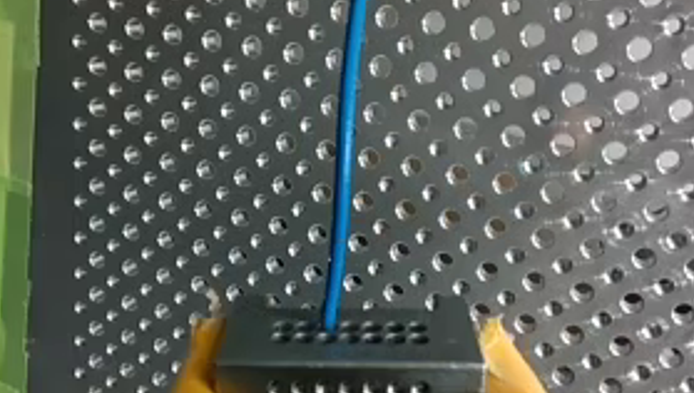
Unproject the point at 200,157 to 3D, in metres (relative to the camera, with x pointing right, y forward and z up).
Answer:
(-0.071, 0.361, 0.018)

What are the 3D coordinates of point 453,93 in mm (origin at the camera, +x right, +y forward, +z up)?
(45, 318, 43)

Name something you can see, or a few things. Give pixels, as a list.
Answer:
- single grey connector (349, 351)

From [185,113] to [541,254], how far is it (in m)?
0.18

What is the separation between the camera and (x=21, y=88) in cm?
38.3

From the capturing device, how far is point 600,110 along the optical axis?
0.30m

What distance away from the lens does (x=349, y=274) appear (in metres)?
0.35

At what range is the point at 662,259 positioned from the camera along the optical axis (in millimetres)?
307

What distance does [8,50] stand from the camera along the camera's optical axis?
14.98 inches

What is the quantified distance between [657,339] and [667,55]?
0.383ft

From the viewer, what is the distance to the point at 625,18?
294 millimetres

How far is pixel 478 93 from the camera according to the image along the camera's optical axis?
314 mm

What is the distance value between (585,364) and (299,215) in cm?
14.5

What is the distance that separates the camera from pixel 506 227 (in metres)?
0.32

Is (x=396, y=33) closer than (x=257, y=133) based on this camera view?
Yes

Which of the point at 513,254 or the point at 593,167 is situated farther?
the point at 513,254

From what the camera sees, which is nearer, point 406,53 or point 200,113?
point 406,53

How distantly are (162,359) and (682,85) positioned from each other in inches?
11.09
